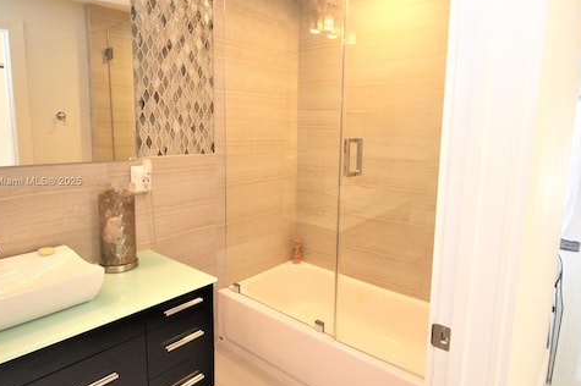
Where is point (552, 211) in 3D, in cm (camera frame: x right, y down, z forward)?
(103, 7, 135)

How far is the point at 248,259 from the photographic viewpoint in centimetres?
277

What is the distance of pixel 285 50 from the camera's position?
9.15 feet

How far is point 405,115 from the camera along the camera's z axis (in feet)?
7.71

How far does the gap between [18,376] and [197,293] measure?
684 mm

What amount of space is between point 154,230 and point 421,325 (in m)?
1.79

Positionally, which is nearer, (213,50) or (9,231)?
(9,231)

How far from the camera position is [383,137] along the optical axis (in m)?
2.47

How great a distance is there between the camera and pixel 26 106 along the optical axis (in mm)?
1661

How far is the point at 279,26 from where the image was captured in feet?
8.91

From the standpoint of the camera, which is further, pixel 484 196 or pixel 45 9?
pixel 45 9

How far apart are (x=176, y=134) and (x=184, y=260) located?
2.54 feet

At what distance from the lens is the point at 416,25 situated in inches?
87.5

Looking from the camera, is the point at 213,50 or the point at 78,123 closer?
the point at 78,123

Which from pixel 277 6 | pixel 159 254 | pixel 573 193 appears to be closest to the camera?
pixel 159 254

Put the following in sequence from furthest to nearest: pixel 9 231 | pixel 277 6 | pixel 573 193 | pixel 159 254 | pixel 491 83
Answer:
pixel 573 193, pixel 277 6, pixel 159 254, pixel 9 231, pixel 491 83

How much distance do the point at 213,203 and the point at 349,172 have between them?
988mm

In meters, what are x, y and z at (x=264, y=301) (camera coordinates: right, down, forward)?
(-0.17, 0.75, 2.56)

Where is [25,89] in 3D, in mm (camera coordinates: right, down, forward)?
(-1142, -450, 1649)

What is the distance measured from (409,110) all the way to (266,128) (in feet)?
3.47

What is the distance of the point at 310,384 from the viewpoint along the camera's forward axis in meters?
2.09

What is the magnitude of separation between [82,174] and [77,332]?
2.60ft

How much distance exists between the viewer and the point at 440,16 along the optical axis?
211cm
